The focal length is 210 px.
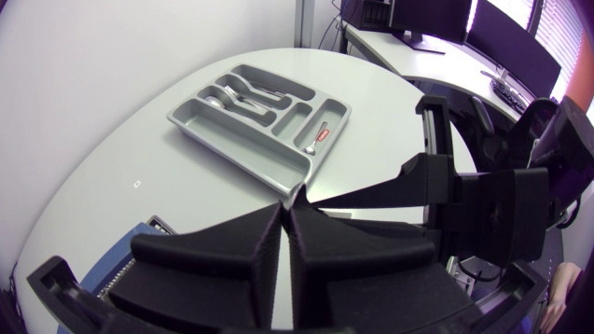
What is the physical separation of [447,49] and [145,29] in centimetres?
169.5

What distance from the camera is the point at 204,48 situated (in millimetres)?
636

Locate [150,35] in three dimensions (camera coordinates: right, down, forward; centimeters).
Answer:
(-43.8, -38.5, 42.7)

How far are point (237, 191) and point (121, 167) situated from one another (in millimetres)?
322

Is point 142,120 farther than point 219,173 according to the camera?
Yes

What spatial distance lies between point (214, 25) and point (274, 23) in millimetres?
375

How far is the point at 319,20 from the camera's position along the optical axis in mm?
1077

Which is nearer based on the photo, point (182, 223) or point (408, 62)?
point (182, 223)

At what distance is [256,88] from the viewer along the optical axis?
0.562 m

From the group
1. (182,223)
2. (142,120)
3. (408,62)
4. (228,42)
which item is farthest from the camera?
(408,62)

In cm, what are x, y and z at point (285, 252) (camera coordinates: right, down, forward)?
(-1.7, 13.9, 32.3)

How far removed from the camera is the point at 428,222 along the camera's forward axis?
115 mm

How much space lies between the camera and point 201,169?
0.406 metres

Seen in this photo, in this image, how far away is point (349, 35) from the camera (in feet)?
3.436

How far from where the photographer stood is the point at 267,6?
75.7cm

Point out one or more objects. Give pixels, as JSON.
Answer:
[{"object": "grey moulded drawer organizer", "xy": [232, 153]}]

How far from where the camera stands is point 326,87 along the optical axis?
59.4 cm

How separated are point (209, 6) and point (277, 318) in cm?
88.0
